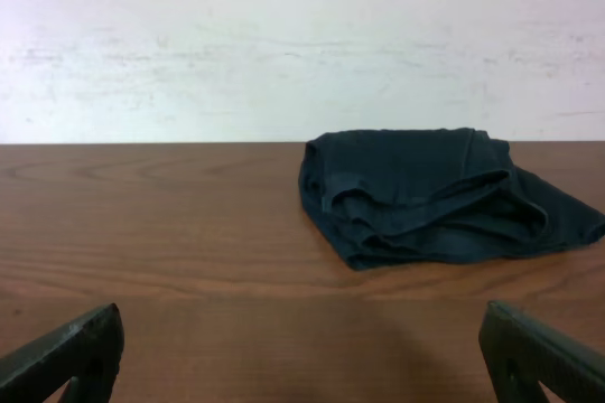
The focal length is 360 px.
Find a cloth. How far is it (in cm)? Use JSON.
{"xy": [418, 195], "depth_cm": 39.8}
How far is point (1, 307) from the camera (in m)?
0.31
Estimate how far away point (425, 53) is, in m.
0.54
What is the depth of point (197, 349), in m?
0.28
